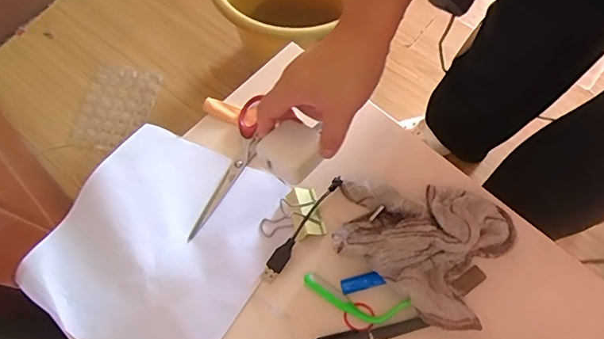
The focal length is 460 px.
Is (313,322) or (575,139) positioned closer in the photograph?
(313,322)

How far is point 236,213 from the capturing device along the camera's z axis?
0.467m

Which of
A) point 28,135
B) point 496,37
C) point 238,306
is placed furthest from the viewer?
point 28,135

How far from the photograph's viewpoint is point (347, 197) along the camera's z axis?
0.464 meters

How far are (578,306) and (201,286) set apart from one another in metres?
0.358

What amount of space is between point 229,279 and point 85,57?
88.3cm

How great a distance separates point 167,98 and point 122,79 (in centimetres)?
12.4

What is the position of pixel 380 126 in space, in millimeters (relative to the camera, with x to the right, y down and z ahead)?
(84, -46, 485)

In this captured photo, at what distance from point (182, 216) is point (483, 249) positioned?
0.298 metres

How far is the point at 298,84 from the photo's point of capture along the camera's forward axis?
37.4 cm

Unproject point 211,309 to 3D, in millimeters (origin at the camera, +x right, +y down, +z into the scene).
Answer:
(-86, 133, 432)

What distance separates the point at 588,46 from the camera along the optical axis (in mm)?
616

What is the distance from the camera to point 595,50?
0.620 meters

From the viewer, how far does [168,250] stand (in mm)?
454

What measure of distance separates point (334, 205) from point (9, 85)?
942 millimetres

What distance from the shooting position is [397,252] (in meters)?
0.408

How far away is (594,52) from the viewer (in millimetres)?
624

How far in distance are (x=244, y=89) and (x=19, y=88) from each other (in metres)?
0.782

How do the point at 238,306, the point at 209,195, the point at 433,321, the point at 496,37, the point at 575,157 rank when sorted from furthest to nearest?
the point at 496,37
the point at 575,157
the point at 209,195
the point at 238,306
the point at 433,321

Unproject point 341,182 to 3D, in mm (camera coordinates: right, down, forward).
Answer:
(41, 13, 467)

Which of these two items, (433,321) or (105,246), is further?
(105,246)

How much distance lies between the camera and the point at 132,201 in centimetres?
46.6

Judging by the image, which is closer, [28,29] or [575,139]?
[575,139]
